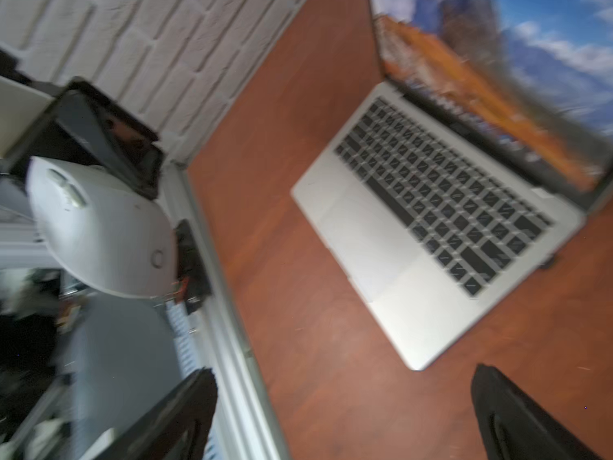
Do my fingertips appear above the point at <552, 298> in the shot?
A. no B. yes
A. no
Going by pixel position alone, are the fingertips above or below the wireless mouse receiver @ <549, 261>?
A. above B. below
B. below
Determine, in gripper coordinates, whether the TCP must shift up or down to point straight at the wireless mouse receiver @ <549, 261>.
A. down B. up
A. down
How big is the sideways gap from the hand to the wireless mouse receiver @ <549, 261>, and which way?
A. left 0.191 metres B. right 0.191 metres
B. right 0.191 metres
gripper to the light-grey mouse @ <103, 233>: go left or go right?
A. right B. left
B. left
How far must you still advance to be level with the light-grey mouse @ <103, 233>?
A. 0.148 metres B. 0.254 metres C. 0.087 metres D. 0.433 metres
C. 0.087 metres
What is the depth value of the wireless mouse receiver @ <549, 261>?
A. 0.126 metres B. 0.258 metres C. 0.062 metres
B. 0.258 metres
